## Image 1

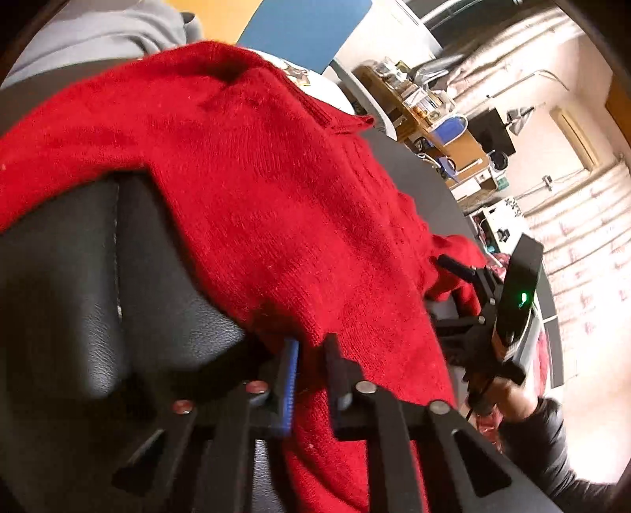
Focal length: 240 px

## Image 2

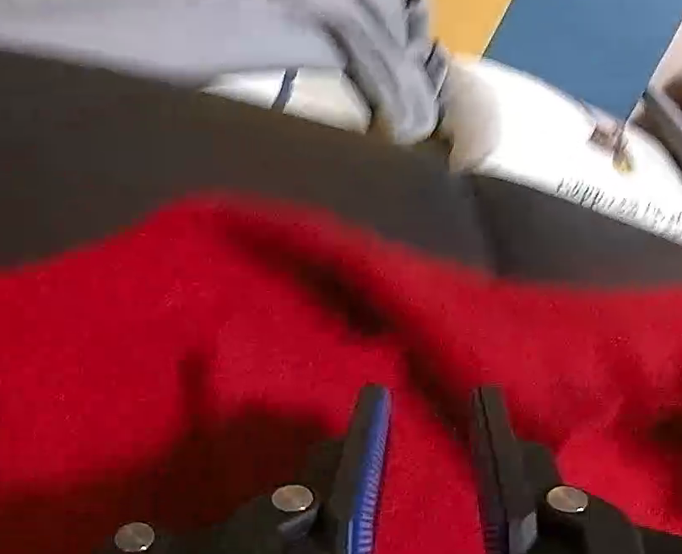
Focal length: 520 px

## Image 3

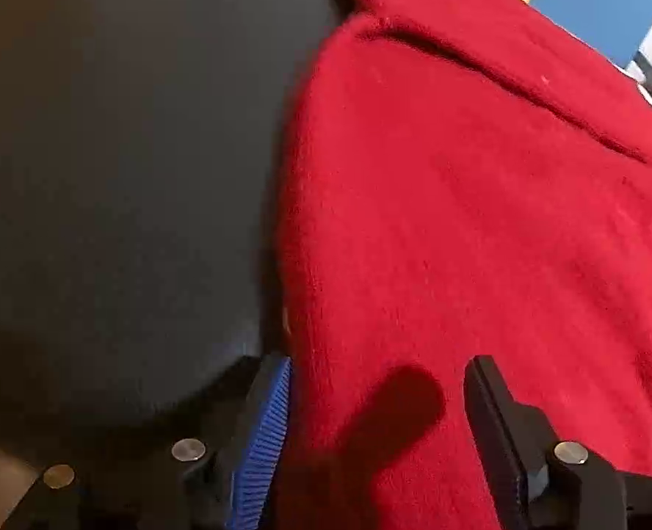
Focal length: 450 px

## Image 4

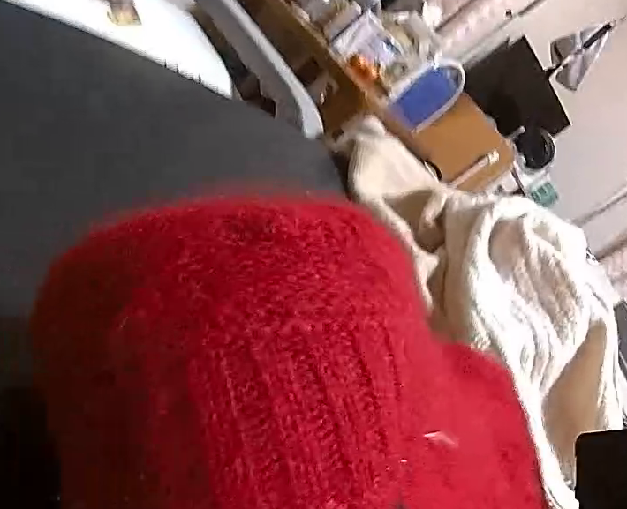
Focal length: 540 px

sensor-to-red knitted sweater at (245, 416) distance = 9 centimetres
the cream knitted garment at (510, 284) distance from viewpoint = 50 centimetres
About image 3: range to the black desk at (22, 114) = 15 centimetres
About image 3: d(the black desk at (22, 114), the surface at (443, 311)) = 18 centimetres
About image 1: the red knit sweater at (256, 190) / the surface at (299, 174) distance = 3 centimetres
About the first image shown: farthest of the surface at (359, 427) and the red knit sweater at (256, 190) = the red knit sweater at (256, 190)
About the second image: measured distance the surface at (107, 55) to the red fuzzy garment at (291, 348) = 38 centimetres
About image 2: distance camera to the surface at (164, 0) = 44 centimetres
